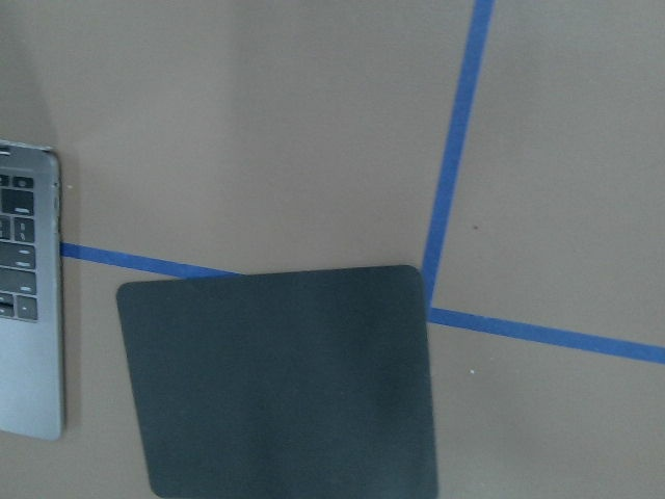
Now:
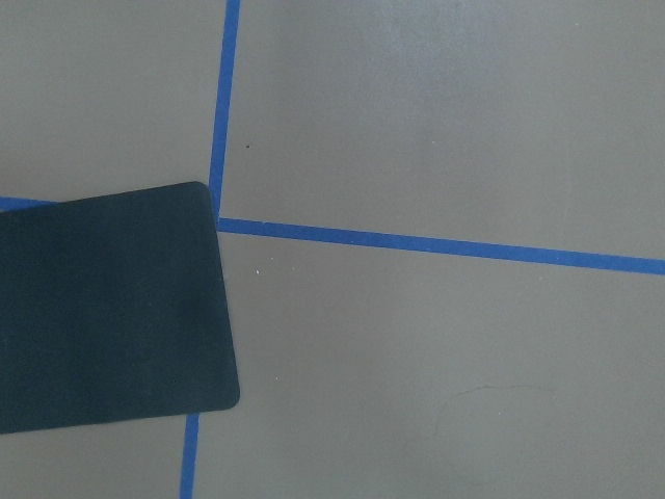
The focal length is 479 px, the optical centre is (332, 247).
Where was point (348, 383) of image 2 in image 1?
[564, 497]
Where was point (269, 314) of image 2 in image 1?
[480, 417]
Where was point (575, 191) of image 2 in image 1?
out of view
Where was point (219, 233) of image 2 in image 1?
[429, 324]
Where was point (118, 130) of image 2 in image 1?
[315, 196]
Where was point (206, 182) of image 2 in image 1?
[419, 266]
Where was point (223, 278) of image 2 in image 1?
[429, 373]
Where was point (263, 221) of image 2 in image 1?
[483, 316]
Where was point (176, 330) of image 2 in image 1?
[371, 422]
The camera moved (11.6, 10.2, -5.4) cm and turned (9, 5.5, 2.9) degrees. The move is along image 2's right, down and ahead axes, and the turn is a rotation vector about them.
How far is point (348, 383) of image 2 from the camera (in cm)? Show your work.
Match in image 1: (564, 497)
Lens distortion: small
With the camera's turn undone = (564, 497) rotated by (-9, -5.5, -2.9) degrees = (544, 576)
Shift in x = 544 - 348 = 196 px
Pixels from centre = 544 - 332 = 212 px
Depth = (focal length × move right - pixels from centre × move ahead) / shift = (479 × 11.6 - 212 × (-5.4)) / 196 = (5556.4 - (-1144.8)) / 196 = 6701.2 / 196 = 34.2 cm
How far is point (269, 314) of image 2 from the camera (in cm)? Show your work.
Match in image 1: (480, 417)
Lens distortion: small
With the camera's turn undone = (480, 417) rotated by (-9, -5.5, -2.9) degrees = (450, 494)
Shift in x = 450 - 269 = 181 px
Pixels from centre = 450 - 332 = 118 px
Depth = (focal length × move right - pixels from centre × move ahead) / shift = (479 × 11.6 - 118 × (-5.4)) / 181 = (5556.4 - (-637.2)) / 181 = 6193.6 / 181 = 34.2 cm
